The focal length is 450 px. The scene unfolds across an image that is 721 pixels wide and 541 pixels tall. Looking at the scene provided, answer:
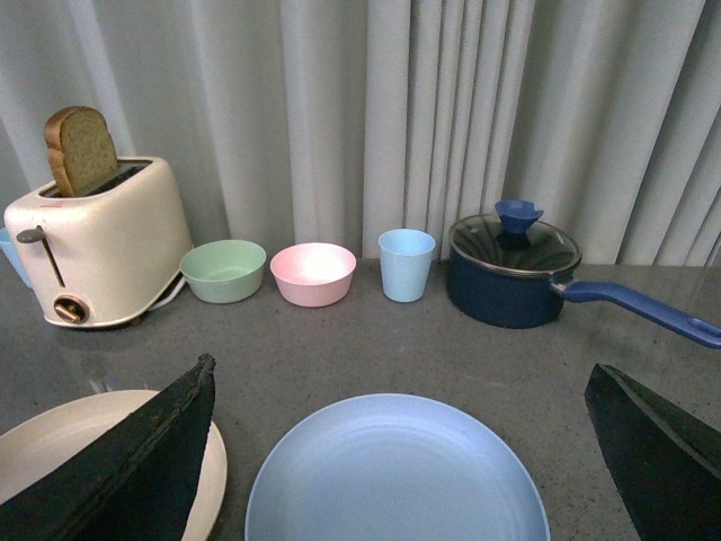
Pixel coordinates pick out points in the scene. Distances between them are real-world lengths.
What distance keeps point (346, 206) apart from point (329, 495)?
43.9 cm

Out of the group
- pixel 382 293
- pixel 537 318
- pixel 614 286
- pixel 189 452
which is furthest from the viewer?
pixel 382 293

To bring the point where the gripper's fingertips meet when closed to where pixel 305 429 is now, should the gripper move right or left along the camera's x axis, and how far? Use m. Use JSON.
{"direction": "left", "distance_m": 0.056}

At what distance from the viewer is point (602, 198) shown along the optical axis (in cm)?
65.3

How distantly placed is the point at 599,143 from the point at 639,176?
0.228 feet

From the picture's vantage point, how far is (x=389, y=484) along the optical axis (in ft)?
1.222

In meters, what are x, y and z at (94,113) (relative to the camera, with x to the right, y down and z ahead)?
(-0.332, -0.203, 0.553)

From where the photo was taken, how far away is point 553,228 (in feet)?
1.966

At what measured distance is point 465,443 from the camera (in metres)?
0.398

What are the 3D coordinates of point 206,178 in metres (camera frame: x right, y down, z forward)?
(-0.240, -0.151, 0.696)

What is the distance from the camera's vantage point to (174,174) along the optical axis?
681mm

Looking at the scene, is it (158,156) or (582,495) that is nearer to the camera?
(582,495)

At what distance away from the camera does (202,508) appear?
33.6cm

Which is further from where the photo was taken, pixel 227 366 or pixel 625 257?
pixel 625 257

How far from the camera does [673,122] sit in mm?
587

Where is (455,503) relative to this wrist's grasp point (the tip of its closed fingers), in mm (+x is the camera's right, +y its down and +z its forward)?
(68, 160, 258)

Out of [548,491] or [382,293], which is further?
[382,293]

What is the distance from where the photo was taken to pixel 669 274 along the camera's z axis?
0.675 metres

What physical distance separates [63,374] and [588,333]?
61.2 cm

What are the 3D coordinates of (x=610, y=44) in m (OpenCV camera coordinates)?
(0.308, -0.287, 0.550)

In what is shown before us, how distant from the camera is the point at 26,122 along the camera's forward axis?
61.6cm

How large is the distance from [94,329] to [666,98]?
0.764m

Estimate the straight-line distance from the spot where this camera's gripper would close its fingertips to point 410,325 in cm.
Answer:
47.1

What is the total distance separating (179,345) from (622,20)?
66.0 cm

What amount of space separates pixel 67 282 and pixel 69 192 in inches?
4.33

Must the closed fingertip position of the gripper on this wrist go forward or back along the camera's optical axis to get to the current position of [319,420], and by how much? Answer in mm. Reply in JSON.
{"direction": "forward", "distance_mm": 302}

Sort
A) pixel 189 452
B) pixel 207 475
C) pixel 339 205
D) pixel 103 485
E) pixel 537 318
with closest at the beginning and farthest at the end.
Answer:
pixel 103 485, pixel 189 452, pixel 207 475, pixel 537 318, pixel 339 205
